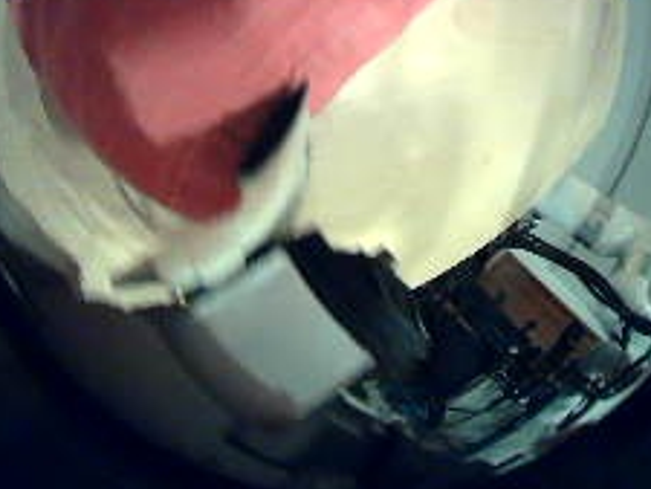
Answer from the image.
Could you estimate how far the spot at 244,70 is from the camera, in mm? The range from the camera to the spot at 244,70 is 45 mm.
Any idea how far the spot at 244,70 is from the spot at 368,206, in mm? The spot at 244,70 and the spot at 368,206 sit about 80 mm from each other.
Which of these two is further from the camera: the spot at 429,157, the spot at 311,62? Measured from the camera, the farther of the spot at 429,157 and the spot at 311,62 is the spot at 429,157.
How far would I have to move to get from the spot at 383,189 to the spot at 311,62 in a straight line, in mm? Measured in 3D, the distance from the spot at 383,189 to the spot at 311,62 is 67 mm.
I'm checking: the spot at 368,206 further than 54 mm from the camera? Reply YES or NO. YES
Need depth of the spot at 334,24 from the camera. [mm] The scene depth at the spot at 334,24 is 37 mm.
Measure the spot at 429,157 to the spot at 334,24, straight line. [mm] The distance separating the spot at 429,157 and the spot at 334,24 is roughly 76 mm.
